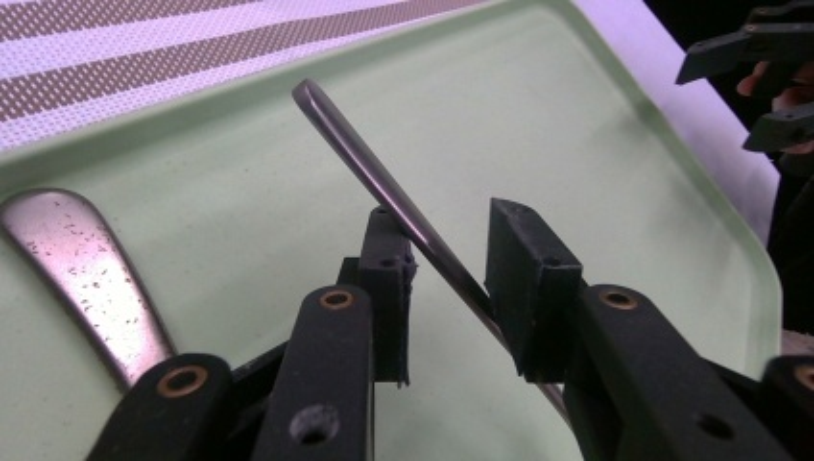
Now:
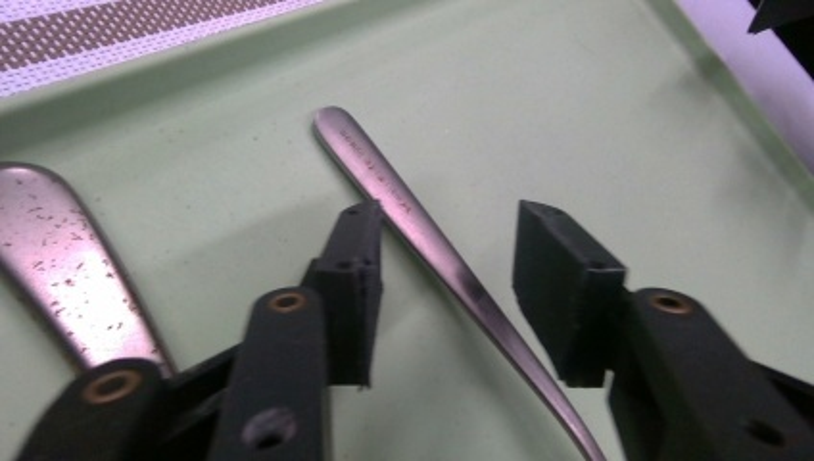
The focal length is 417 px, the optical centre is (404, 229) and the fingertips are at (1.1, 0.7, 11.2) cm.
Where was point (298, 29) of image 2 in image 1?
[285, 79]
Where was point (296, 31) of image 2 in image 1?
[283, 81]
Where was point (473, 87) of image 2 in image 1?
[434, 127]
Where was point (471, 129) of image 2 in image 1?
[431, 163]
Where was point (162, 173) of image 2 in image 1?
[168, 198]
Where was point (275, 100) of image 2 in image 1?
[263, 138]
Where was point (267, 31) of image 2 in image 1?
[259, 82]
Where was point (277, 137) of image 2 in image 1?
[264, 169]
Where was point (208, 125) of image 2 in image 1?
[206, 159]
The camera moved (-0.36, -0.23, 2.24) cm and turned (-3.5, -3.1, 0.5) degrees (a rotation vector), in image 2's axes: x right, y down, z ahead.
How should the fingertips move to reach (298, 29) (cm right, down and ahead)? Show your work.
In image 1: (285, 79)
Lens distortion: small
Corrected for the turn = (285, 79) rotated by (3.5, 3.1, -0.5) degrees = (305, 53)
Disparity in y = 53 - 29 = 24 px
Pixels from centre = 53 - 229 = -176 px
Depth = (focal length · move down - pixels from centre · move ahead) / disparity = (417 · (-0.23) - (-176) · 2.24) / 24 = (-95.91 - (-394.24)) / 24 = 298.33 / 24 = 12.4 cm
Right of the camera = (x - centre x) · depth / focal length = (298 - 404) · 12.4 / 417 = -3.2 cm
Down from the camera = (y - centre y) · depth / focal length = (29 - 229) · 12.4 / 417 = -5.9 cm
Offset = (right, down, depth) - fingertips = (-3.2, -5.9, 12.4) - (1.1, 0.7, 11.2) = (-4.3, -6.6, 1.2) cm
Would closing now pinch that exact spot? no
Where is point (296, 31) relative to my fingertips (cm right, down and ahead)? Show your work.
In image 1: (283, 81)
Lens distortion: small
Corrected for the turn = (283, 81) rotated by (3.5, 3.1, -0.5) degrees = (303, 55)
Disparity in y = 55 - 31 = 24 px
Pixels from centre = 55 - 229 = -174 px
Depth = (focal length · move down - pixels from centre · move ahead) / disparity = (417 · (-0.23) - (-174) · 2.24) / 24 = (-95.91 - (-389.76)) / 24 = 293.85 / 24 = 12.2 cm
Right of the camera = (x - centre x) · depth / focal length = (296 - 404) · 12.2 / 417 = -3.2 cm
Down from the camera = (y - centre y) · depth / focal length = (31 - 229) · 12.2 / 417 = -5.8 cm
Offset = (right, down, depth) - fingertips = (-3.2, -5.8, 12.2) - (1.1, 0.7, 11.2) = (-4.3, -6.5, 1.0) cm
Would closing now pinch that exact spot? no
